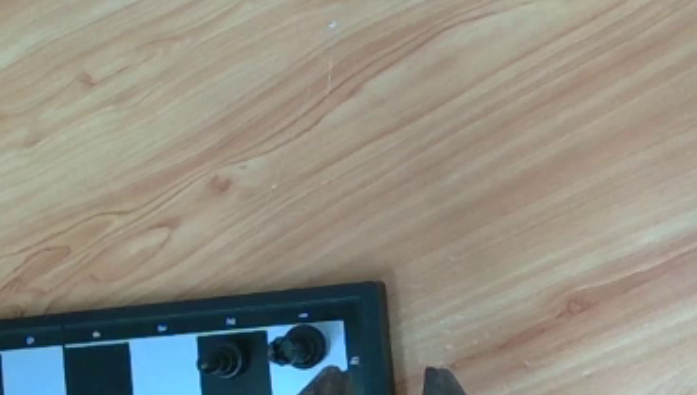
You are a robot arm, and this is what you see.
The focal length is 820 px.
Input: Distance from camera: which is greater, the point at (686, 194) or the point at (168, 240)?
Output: The point at (168, 240) is more distant.
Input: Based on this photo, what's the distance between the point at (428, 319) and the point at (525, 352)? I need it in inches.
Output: About 1.6 inches.
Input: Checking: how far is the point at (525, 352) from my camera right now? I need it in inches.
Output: That's 12.4 inches.
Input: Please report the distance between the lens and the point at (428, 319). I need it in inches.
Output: Approximately 12.9 inches.
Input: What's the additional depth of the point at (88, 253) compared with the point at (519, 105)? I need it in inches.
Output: Looks like 2.1 inches.
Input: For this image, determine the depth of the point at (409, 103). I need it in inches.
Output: Somewhere near 13.4 inches.
